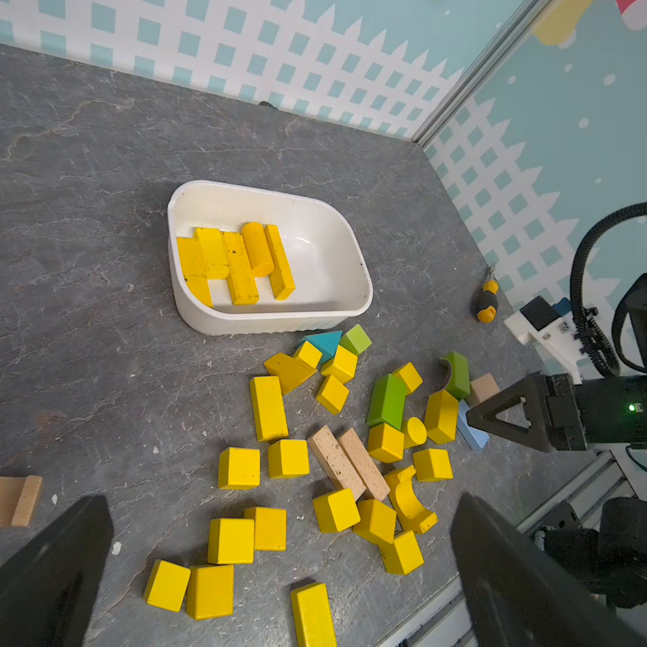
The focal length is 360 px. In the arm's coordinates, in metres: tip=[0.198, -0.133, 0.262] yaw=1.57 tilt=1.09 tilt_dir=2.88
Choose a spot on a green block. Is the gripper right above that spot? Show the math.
Green block: at (390, 387)
Where the gripper would land: (136, 543)
Error right in the picture ~ 0.264 m
Error up in the picture ~ 0.156 m
Picture right, in the arm's axes = (cos(yaw), sin(yaw)) = (cos(1.57), sin(1.57)) = (0.001, 1.000)
Picture up, in the arm's axes = (-sin(yaw), cos(yaw)) = (-1.000, 0.001)
Move = error right * picture right + error up * picture up = 0.264 * (0.001, 1.000) + 0.156 * (-1.000, 0.001) = (-0.156, 0.264) m
Target = tip + move = (0.198, -0.133) + (-0.156, 0.264) = (0.042, 0.131) m
Distance to move = sqrt((-0.156)**2 + 0.264**2) = 0.307 m
Lined up (within 0.02 m)? 0.307 >= 0.02, so no
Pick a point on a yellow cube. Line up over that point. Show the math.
Yellow cube: at (167, 583)
Where the gripper would land: (136, 543)
Error right in the picture ~ 0.022 m
Error up in the picture ~ -0.024 m
Picture right, in the arm's axes = (cos(yaw), sin(yaw)) = (cos(1.57), sin(1.57)) = (0.001, 1.000)
Picture up, in the arm's axes = (-sin(yaw), cos(yaw)) = (-1.000, 0.001)
Move = error right * picture right + error up * picture up = 0.022 * (0.001, 1.000) + (-0.024) * (-1.000, 0.001) = (0.024, 0.022) m
Target = tip + move = (0.198, -0.133) + (0.024, 0.022) = (0.222, -0.111) m
Distance to move = sqrt(0.024**2 + 0.022**2) = 0.033 m
Lined up to begin with (within 0.02 m)? 0.033 >= 0.02, so no
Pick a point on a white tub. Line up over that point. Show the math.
White tub: at (332, 295)
Where the gripper would land: (136, 543)
Error right in the picture ~ 0.205 m
Error up in the picture ~ 0.279 m
Picture right, in the arm's axes = (cos(yaw), sin(yaw)) = (cos(1.57), sin(1.57)) = (0.001, 1.000)
Picture up, in the arm's axes = (-sin(yaw), cos(yaw)) = (-1.000, 0.001)
Move = error right * picture right + error up * picture up = 0.205 * (0.001, 1.000) + 0.279 * (-1.000, 0.001) = (-0.279, 0.205) m
Target = tip + move = (0.198, -0.133) + (-0.279, 0.205) = (-0.081, 0.072) m
Distance to move = sqrt((-0.279)**2 + 0.205**2) = 0.346 m
Lined up to begin with (within 0.02 m)? 0.346 >= 0.02, so no
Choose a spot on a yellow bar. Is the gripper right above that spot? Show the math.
Yellow bar: at (282, 281)
Where the gripper would land: (136, 543)
Error right in the picture ~ 0.116 m
Error up in the picture ~ 0.259 m
Picture right, in the arm's axes = (cos(yaw), sin(yaw)) = (cos(1.57), sin(1.57)) = (0.001, 1.000)
Picture up, in the arm's axes = (-sin(yaw), cos(yaw)) = (-1.000, 0.001)
Move = error right * picture right + error up * picture up = 0.116 * (0.001, 1.000) + 0.259 * (-1.000, 0.001) = (-0.259, 0.116) m
Target = tip + move = (0.198, -0.133) + (-0.259, 0.116) = (-0.061, -0.017) m
Distance to move = sqrt((-0.259)**2 + 0.116**2) = 0.284 m
Lined up (within 0.02 m)? 0.284 >= 0.02, so no
